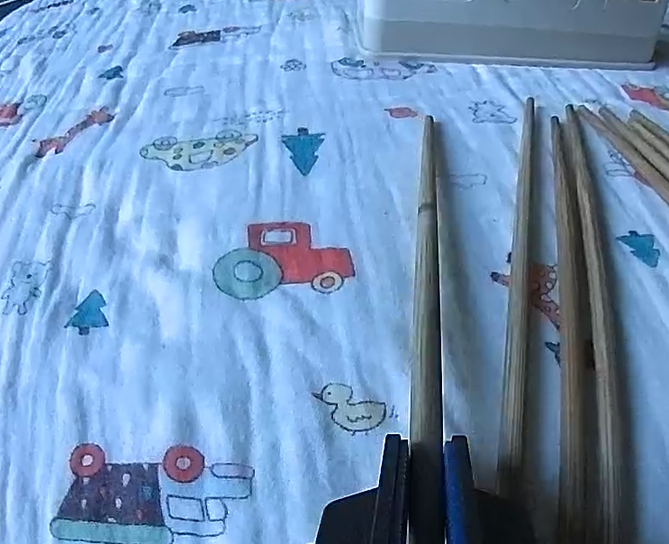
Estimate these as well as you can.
Prompt: Of the spot at pixel (116, 475) and the spot at pixel (583, 95), is the latter farther from the camera? Yes or no?
Response: Yes.

Prompt: Of the spot at pixel (616, 423) and the spot at pixel (166, 133), is the latter farther from the camera? Yes or no?
Response: Yes.

Prompt: Of the spot at pixel (357, 239) and the spot at pixel (142, 495), is the latter farther from the camera? Yes or no?
Response: No.

Prompt: Now find how far the spot at pixel (616, 423) is from the spot at pixel (166, 133).
Response: 21.8 centimeters.

Prompt: How far off is the spot at pixel (131, 2) from whoever took this picture?
Response: 39.3 centimeters.

